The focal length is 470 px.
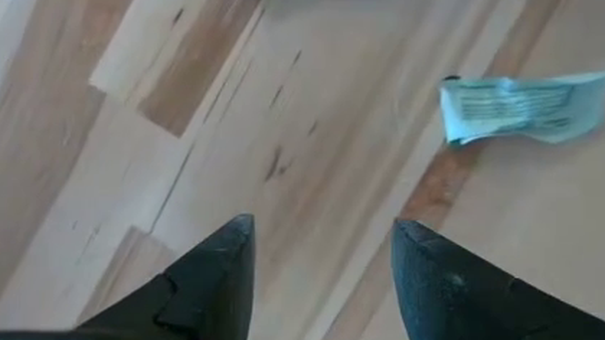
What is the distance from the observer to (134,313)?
0.203 feet

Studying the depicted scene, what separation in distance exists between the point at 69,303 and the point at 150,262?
38 mm

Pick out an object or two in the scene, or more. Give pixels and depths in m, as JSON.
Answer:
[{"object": "packet", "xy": [526, 110], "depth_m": 0.170}]

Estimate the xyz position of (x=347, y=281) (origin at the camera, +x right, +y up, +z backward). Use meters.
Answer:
(0.018, -0.044, -0.184)

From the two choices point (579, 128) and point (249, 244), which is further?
point (579, 128)

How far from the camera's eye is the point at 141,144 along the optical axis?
0.184 m

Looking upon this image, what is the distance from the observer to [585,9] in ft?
0.584

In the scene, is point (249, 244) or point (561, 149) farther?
point (561, 149)

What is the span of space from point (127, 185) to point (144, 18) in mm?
67

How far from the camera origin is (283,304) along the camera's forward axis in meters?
0.185

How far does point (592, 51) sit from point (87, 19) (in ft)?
0.646

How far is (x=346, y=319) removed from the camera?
0.608ft

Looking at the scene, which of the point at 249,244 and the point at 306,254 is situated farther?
the point at 306,254

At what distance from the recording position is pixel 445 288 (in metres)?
0.081

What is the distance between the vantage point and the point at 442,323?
0.083 meters

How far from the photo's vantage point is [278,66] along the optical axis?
18.1 centimetres

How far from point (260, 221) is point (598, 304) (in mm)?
135

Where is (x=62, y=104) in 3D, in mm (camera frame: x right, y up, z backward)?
(-97, 26, -184)
